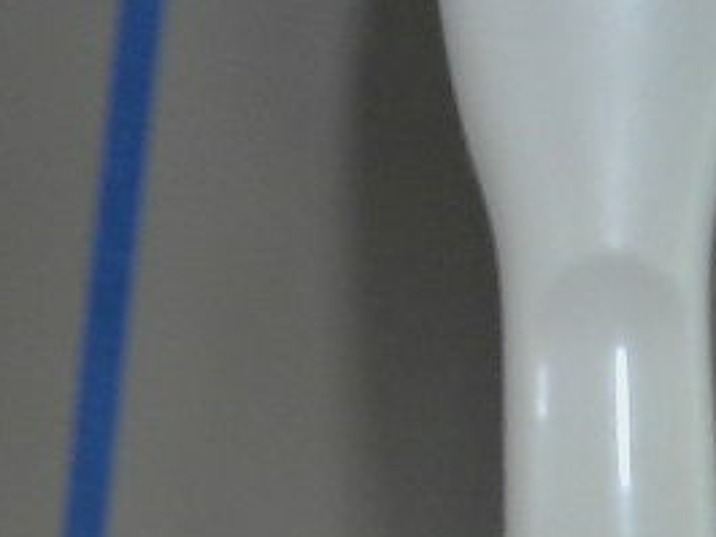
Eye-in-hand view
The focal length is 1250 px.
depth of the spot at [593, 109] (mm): 143
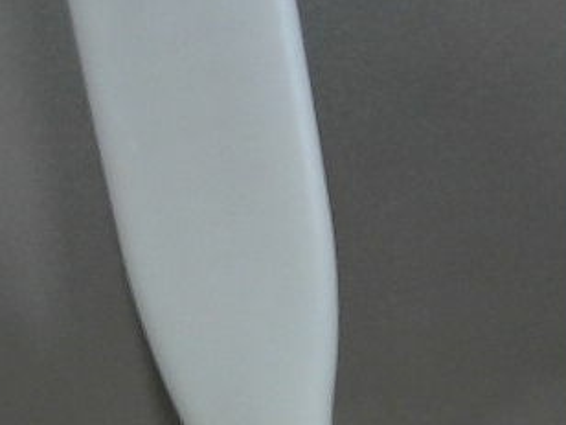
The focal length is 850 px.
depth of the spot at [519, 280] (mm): 206
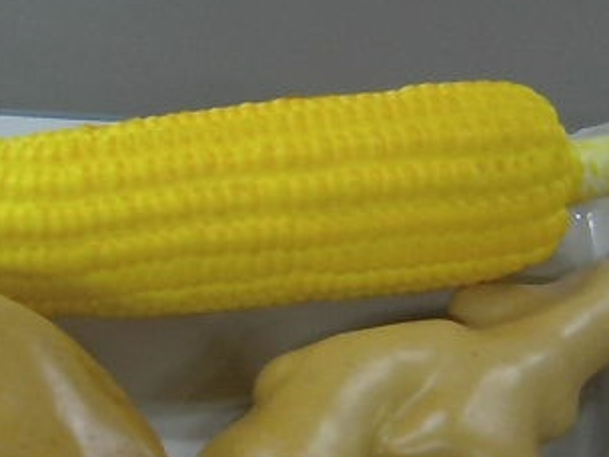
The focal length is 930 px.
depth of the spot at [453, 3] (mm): 388
